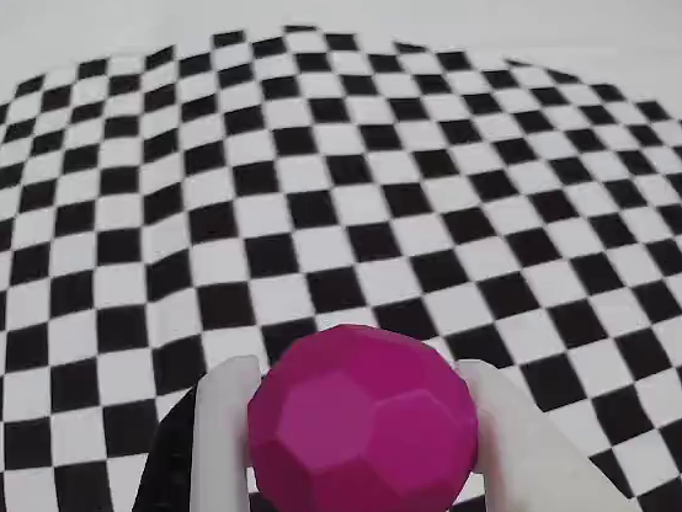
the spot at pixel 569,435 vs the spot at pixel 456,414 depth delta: 10.8cm.
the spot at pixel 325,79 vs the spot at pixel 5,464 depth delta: 14.3cm.
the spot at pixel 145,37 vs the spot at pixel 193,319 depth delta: 13.5cm.
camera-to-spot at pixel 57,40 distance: 37.2cm.
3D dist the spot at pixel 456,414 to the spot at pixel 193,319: 15.1cm.
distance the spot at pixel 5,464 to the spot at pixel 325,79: 23.9cm.
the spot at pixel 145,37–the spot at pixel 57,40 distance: 6.7cm.
